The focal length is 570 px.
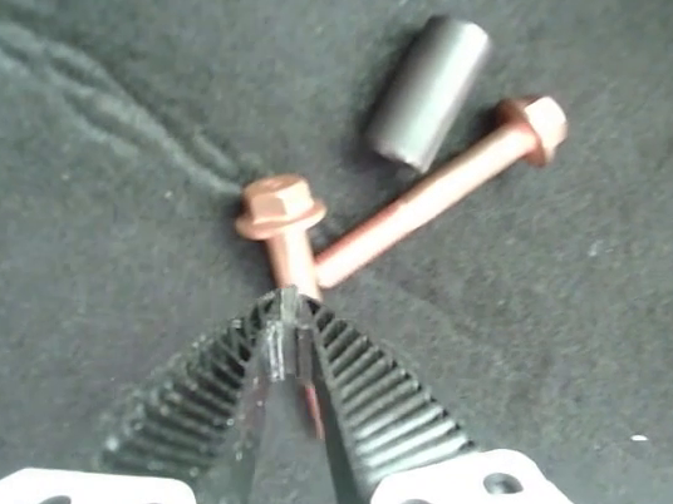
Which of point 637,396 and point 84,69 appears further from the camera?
point 637,396

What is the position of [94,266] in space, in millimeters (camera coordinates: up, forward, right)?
(-3, 133, -56)

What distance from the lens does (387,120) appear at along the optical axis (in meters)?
0.134

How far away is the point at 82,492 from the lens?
7.4 centimetres

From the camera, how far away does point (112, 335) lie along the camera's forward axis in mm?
138

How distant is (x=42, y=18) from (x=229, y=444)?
0.094 meters

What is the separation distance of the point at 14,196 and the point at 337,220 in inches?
2.89

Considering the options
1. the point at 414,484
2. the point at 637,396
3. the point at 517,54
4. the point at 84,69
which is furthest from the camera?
the point at 637,396

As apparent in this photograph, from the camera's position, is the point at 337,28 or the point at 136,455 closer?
the point at 136,455

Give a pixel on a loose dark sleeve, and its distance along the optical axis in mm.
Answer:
(430, 93), 131 mm

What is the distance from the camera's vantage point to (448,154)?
15.2 centimetres

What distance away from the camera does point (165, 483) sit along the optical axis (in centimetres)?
7.7

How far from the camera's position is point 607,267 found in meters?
0.175

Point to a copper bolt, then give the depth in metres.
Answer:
[283,212], 0.128 metres

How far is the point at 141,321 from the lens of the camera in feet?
0.457

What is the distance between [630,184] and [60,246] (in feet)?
0.512

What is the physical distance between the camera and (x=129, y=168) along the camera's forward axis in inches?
5.11

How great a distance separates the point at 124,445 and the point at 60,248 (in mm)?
63

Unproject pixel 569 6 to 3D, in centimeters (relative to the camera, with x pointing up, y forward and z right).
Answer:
(6.5, 15.0, 6.2)
